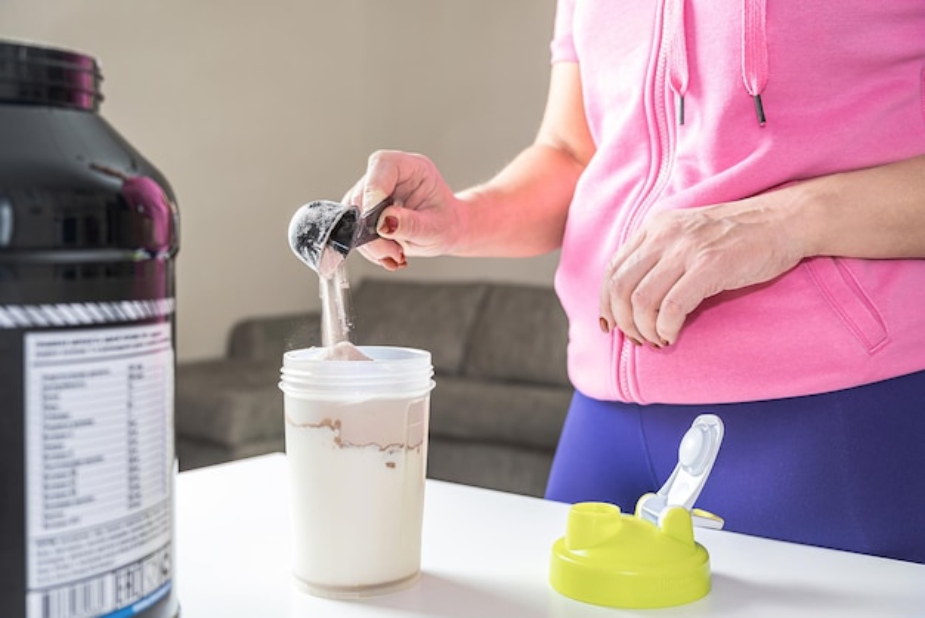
1. Across, is the shaker bottle lid near (643, 538) bigger than 0.05 m?
yes
2. Across, is the plastic scoop near (331, 232) bigger than 0.09 m?
no
3. Across, is the shaker bottle near (356, 467) bigger than 0.11 m?
no
4. What is the maximum extent of the shaker bottle near (356, 467)? Round it.
around 0.15 m
5. The shaker bottle lid near (643, 538) length? Round it.
around 0.13 m
